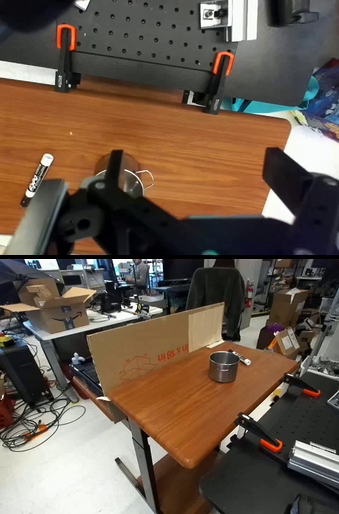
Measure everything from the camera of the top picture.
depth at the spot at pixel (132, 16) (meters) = 0.406
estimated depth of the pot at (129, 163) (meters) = 0.452
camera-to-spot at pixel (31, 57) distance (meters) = 0.418
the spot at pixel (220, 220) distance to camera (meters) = 0.094
